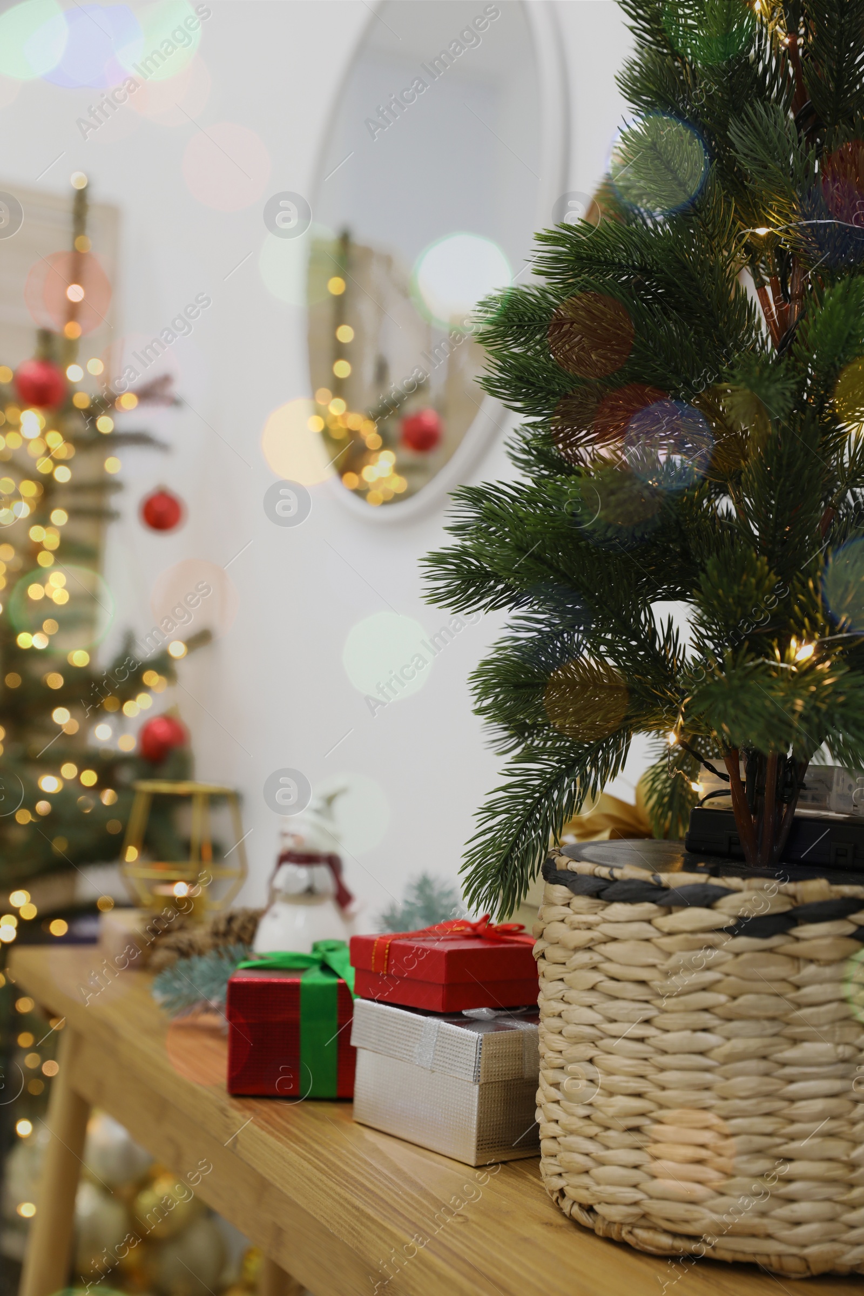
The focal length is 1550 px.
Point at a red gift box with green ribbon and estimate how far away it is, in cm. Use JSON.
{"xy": [291, 1024], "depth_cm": 100.2}
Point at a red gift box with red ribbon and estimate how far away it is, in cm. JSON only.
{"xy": [449, 967], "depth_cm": 89.2}
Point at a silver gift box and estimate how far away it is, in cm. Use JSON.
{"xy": [449, 1080], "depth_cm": 88.2}
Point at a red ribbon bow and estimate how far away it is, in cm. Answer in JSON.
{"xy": [451, 933], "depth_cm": 95.2}
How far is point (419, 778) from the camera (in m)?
1.415
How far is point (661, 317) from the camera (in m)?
0.779
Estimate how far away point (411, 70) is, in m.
1.432
